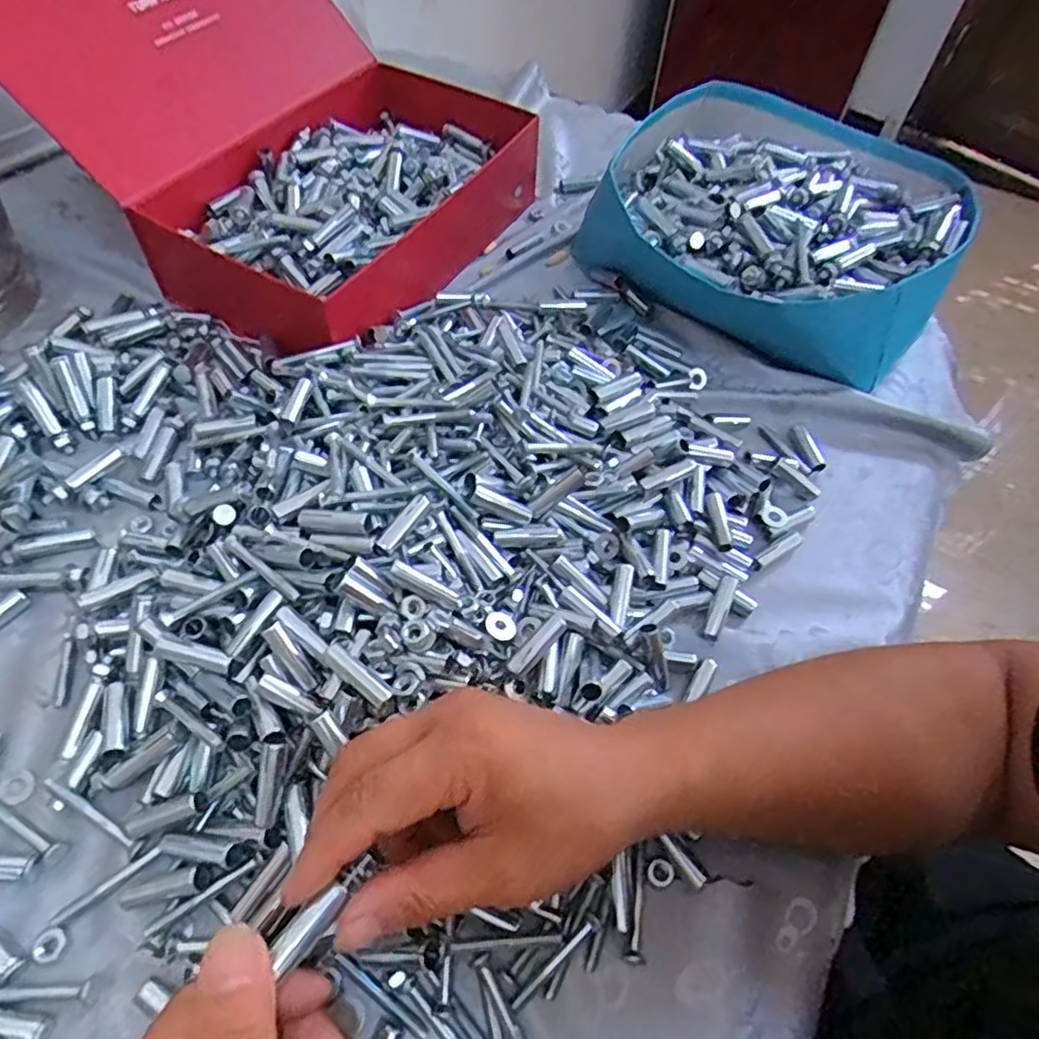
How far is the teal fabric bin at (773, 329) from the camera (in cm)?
57.1
